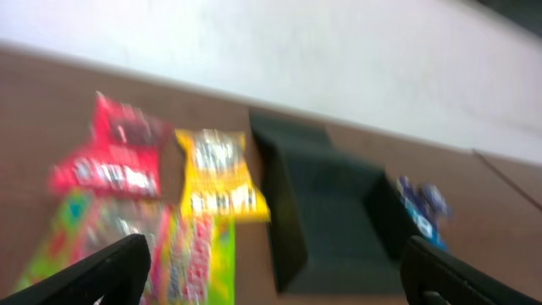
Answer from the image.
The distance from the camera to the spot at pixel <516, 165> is 106.3 cm.
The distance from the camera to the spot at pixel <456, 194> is 68.3 cm.
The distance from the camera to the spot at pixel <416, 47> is 70.1 cm.
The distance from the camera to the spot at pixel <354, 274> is 29.9 cm.
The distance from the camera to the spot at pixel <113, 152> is 34.6 cm.
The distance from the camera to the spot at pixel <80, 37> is 53.1 cm.
